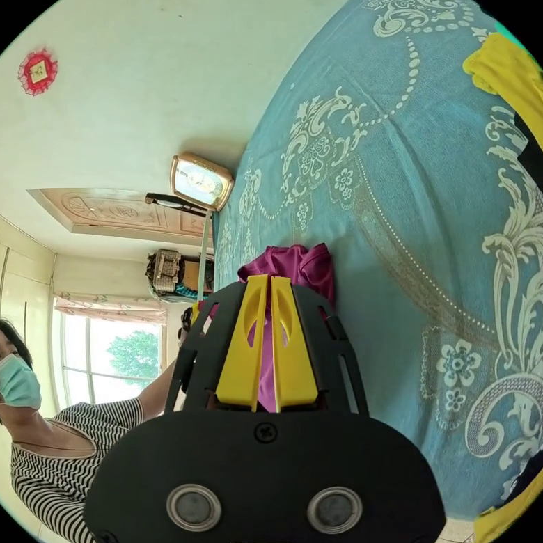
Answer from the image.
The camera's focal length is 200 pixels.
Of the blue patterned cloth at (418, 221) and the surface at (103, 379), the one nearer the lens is the blue patterned cloth at (418, 221).
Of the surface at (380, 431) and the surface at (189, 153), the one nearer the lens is the surface at (380, 431).
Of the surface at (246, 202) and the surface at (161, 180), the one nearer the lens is the surface at (246, 202).
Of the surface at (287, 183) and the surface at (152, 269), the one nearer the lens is the surface at (287, 183).
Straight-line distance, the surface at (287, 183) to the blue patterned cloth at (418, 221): 351 mm.
